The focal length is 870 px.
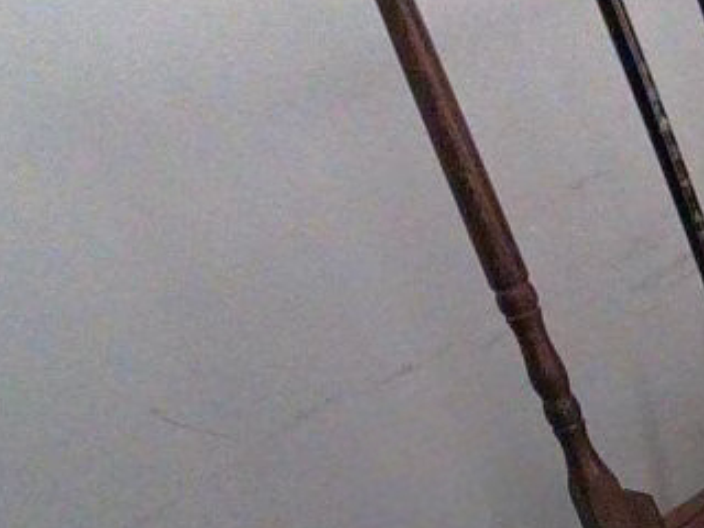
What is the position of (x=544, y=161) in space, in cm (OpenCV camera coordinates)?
(8.9, -4.7, 39.8)

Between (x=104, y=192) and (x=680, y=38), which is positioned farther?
(x=680, y=38)

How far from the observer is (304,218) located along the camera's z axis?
0.378 meters

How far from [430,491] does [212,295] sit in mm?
133

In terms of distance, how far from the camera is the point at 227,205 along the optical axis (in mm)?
371

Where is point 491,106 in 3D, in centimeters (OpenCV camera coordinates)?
(6.3, -7.0, 39.1)

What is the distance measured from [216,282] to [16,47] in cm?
11.3

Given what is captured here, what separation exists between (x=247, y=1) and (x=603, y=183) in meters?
0.177

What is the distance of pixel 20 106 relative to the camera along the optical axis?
35.4 cm

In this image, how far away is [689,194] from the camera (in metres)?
0.294

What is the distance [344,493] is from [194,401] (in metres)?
0.077

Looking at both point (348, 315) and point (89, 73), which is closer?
point (89, 73)

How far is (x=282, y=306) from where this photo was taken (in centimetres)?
37.8

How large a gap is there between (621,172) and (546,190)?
0.132 feet

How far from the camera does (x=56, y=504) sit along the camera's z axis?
1.200 feet

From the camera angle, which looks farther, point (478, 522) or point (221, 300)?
point (478, 522)

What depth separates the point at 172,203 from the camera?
0.367 metres

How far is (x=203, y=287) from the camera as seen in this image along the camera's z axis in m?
0.372

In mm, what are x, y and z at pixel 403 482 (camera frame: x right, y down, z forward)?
(24, 101, 395)

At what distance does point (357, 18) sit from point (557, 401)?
0.660 ft

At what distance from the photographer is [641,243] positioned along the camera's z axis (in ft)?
1.354
